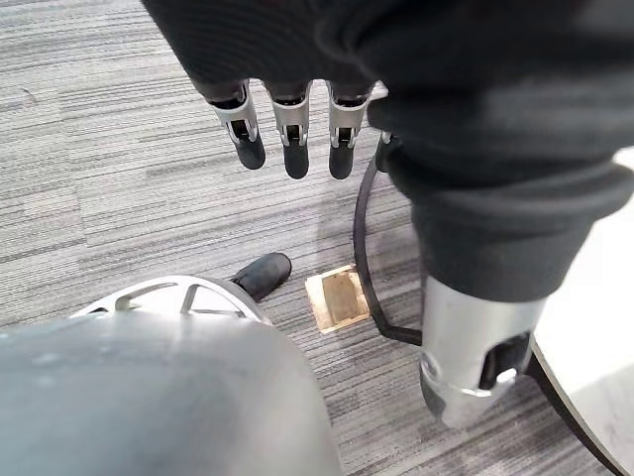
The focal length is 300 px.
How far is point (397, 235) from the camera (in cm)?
64.5
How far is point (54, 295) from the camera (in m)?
0.519
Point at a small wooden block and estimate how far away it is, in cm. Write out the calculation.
Pixel: (339, 297)
Endpoints: (327, 272), (345, 326)
Size in pixels = √((345 - 327)² + (326 - 272)²) = 57 px
Actual size ≈ 11.2 cm
Distance from the camera = focal length · actual size / size in pixels = 300 · 11.2 / 57 = 58.9 cm
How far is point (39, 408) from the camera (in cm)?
12.6
